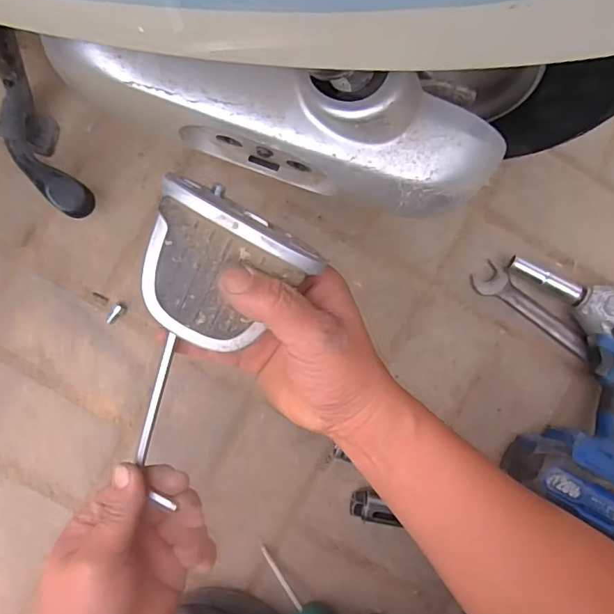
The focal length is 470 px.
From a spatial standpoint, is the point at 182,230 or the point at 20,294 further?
the point at 20,294

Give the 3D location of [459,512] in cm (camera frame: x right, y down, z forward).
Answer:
(8.1, 10.8, 24.3)

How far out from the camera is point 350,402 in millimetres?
244

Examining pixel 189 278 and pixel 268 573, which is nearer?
pixel 189 278

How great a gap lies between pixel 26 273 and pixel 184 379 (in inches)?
8.05

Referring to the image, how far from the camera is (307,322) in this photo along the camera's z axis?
0.734 ft

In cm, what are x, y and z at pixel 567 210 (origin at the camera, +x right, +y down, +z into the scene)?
(29.3, -10.8, 53.2)

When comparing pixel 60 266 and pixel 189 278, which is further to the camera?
pixel 60 266

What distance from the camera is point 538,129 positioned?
33.9 centimetres

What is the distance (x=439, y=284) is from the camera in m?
0.523

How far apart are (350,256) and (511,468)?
280mm

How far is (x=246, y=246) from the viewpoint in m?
0.230

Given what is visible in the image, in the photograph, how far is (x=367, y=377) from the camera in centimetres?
24.6

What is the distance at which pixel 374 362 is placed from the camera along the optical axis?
0.823 feet

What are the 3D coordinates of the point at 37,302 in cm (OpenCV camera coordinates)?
(-28.8, -0.4, 51.1)

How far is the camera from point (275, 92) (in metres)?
0.243

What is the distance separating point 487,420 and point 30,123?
0.581m

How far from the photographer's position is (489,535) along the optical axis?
23.6cm

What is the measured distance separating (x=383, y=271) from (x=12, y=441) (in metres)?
0.441

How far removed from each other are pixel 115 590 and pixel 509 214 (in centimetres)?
50.0

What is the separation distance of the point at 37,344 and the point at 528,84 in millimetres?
510
